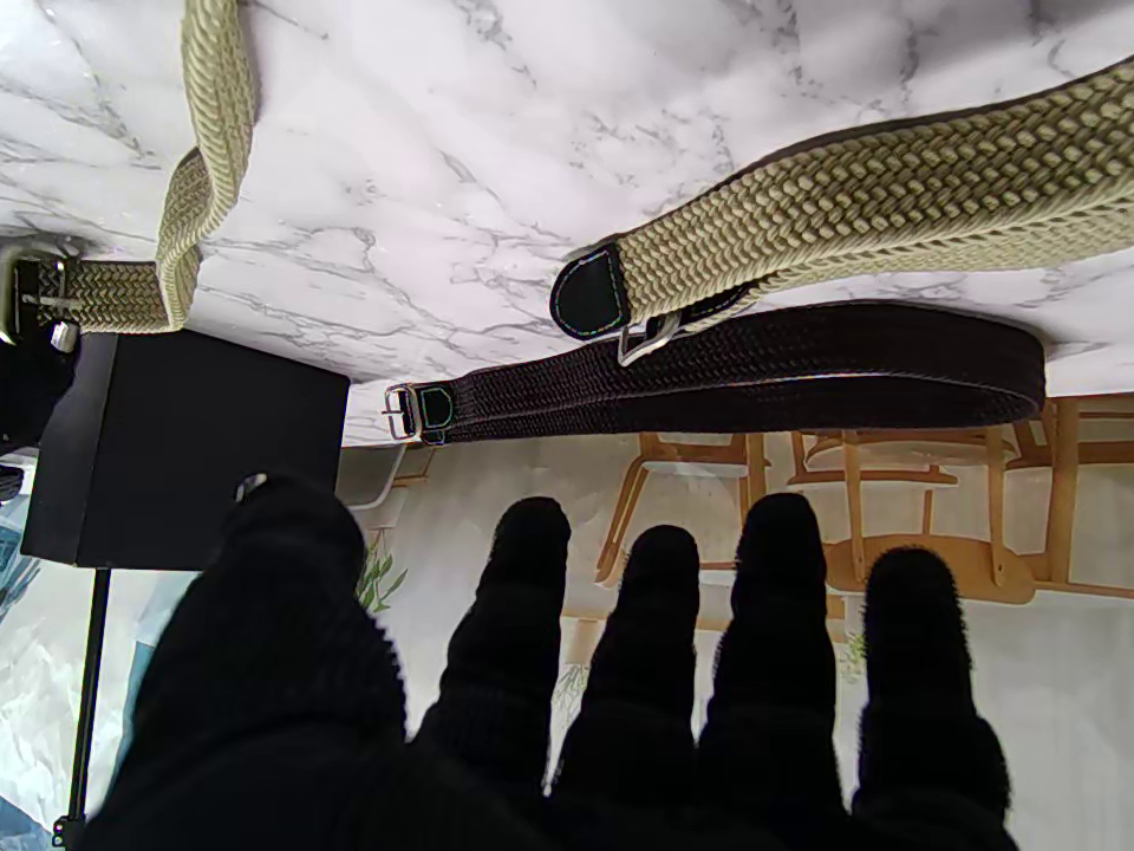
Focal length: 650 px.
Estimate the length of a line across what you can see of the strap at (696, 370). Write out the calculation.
Real span ≈ 34.4 cm
Edges: (456, 378), (1043, 360)
Apparent span = sqrt((1043 - 456)^2 + (378 - 360)^2) = 587 px
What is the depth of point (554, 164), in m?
0.205
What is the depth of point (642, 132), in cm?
18.7
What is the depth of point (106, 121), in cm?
19.8
